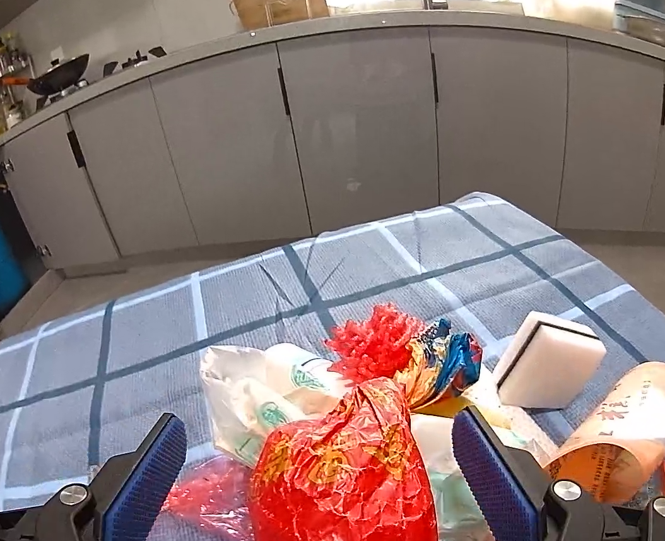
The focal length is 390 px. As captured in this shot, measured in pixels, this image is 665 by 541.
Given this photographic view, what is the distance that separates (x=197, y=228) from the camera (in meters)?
1.350

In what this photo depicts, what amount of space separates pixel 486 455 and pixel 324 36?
44.13 inches

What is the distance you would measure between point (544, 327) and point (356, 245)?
0.242 metres

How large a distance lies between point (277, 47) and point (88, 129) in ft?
2.430

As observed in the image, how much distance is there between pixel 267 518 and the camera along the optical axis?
0.091 m

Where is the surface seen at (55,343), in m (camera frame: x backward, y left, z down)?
(-0.344, 0.304, 0.072)

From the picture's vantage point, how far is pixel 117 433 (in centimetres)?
24.3

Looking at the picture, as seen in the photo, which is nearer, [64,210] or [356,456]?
[356,456]

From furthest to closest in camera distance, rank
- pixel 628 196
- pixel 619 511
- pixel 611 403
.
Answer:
pixel 628 196 > pixel 611 403 > pixel 619 511

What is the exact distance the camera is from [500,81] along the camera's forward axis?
963mm

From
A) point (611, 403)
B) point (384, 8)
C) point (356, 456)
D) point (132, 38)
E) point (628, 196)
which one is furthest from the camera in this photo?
point (132, 38)

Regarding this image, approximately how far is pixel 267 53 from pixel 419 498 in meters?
1.155

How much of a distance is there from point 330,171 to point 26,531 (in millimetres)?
1201

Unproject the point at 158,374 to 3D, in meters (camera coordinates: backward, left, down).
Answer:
(-0.291, 0.144, 0.083)

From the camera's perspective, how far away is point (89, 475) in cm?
21.2

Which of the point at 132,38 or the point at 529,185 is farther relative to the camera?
the point at 132,38

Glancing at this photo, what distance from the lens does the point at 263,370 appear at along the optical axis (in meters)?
0.153

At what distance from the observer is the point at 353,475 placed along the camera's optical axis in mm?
93

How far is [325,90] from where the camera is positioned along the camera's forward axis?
1048 mm

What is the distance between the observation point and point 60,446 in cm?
23.2

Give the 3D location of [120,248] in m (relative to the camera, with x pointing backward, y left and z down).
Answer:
(-1.433, 0.865, -0.108)

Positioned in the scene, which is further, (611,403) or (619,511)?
(611,403)

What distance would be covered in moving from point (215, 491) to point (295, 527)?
0.111 metres
